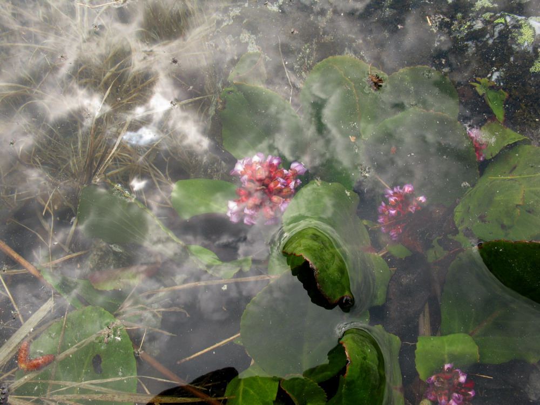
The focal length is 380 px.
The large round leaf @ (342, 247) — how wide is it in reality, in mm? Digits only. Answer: 170
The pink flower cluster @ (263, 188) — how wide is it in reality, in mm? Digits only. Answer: 88
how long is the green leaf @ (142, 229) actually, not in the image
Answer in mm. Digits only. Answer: 241
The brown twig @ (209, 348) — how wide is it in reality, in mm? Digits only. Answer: 4
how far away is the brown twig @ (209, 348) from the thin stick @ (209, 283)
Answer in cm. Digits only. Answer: 8.2
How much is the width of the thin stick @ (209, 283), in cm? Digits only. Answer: 0.6
